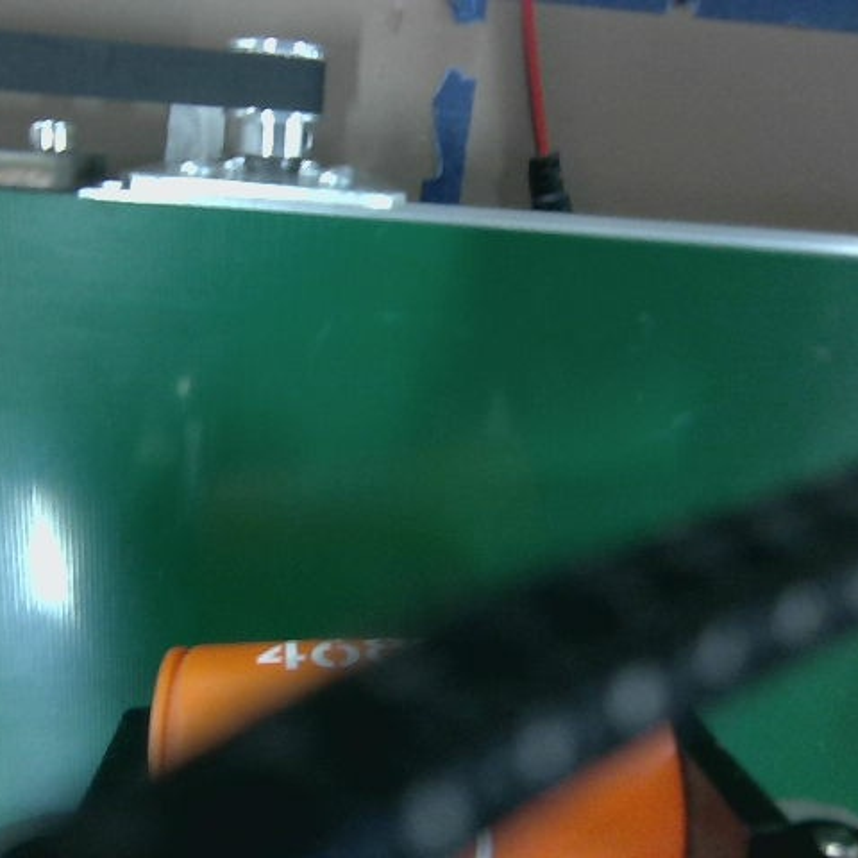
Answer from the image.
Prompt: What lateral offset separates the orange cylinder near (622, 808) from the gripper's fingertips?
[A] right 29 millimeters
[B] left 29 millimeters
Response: A

